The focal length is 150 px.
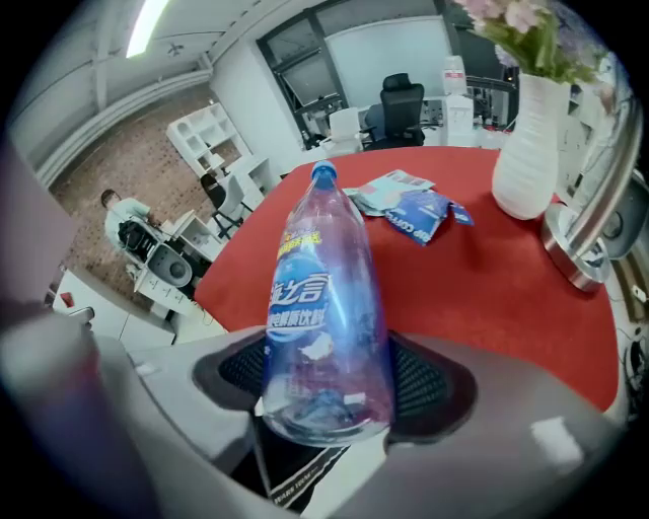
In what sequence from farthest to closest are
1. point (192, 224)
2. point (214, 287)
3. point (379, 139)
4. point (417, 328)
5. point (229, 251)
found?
point (192, 224)
point (379, 139)
point (229, 251)
point (214, 287)
point (417, 328)

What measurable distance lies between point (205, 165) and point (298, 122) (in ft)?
5.825

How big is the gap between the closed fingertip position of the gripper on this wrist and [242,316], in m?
0.187

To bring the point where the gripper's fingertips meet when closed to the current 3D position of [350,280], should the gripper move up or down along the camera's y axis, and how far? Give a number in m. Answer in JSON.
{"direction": "up", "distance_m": 0.041}

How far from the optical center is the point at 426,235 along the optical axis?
7.19 inches

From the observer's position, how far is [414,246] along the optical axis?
19.4 centimetres

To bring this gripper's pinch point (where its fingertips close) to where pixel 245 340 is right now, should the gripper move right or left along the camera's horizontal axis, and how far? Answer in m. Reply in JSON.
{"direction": "left", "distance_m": 0.033}

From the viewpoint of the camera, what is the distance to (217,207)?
215.9 centimetres

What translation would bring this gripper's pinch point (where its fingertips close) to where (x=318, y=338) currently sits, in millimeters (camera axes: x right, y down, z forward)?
(4, -20, -50)

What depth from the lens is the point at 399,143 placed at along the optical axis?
130.6 cm

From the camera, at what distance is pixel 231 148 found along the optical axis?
2244mm

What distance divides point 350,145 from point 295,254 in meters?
2.268

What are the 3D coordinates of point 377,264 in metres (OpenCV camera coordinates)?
(0.068, 0.012, 0.200)

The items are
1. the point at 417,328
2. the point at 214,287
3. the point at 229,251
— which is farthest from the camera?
the point at 229,251

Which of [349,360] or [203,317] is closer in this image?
[349,360]

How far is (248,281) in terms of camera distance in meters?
0.272

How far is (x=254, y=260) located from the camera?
305 millimetres

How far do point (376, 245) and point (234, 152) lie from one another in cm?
339.8

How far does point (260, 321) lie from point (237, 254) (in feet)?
0.671

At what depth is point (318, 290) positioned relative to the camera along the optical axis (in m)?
0.064

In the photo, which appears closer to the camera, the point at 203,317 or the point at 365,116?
the point at 203,317

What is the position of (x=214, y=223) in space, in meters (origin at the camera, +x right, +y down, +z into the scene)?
(-1.931, -0.541, 2.246)

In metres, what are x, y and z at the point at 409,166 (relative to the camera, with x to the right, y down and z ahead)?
(0.201, -0.217, 0.318)

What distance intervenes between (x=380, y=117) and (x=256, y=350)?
7.689 ft

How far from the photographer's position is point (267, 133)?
219.2 centimetres

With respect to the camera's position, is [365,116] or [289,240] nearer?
[289,240]

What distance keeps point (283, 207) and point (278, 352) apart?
0.394 meters
